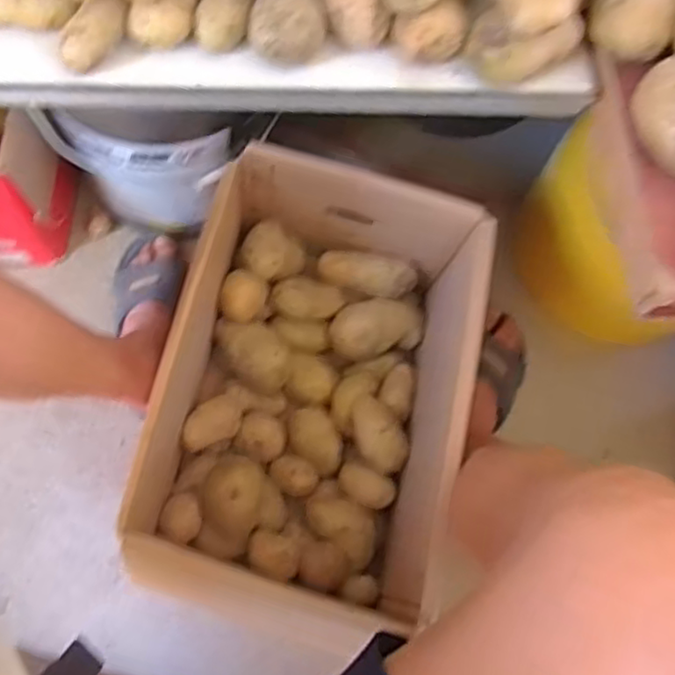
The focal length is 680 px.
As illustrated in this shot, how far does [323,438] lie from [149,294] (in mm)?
277

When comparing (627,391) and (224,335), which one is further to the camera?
(627,391)

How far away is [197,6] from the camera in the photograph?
537 millimetres

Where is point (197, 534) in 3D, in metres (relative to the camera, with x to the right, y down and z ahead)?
(-0.160, 0.216, 0.772)

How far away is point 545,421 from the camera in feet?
3.350

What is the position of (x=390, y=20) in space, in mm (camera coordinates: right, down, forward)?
(41, -260, 549)

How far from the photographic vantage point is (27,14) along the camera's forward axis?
0.521 metres

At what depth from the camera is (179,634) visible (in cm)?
79.3

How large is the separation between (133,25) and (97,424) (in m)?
0.513

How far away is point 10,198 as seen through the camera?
71.6cm

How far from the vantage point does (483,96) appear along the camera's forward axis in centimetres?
58.2

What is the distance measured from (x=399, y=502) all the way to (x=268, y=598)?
0.176 meters

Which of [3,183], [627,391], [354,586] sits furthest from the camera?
[627,391]

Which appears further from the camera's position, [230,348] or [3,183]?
[230,348]

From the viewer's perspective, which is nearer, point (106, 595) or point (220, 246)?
point (220, 246)

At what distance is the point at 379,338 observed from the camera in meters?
0.844

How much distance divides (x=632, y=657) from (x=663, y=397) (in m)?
0.663

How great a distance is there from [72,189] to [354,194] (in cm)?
38.6

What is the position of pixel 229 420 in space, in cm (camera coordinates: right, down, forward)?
(-13.2, 9.5, 81.1)

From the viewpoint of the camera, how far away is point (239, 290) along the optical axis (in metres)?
0.791

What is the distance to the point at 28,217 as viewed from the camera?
763 mm

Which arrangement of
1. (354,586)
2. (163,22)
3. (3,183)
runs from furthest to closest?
(354,586) > (3,183) > (163,22)

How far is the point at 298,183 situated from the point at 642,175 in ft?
1.154
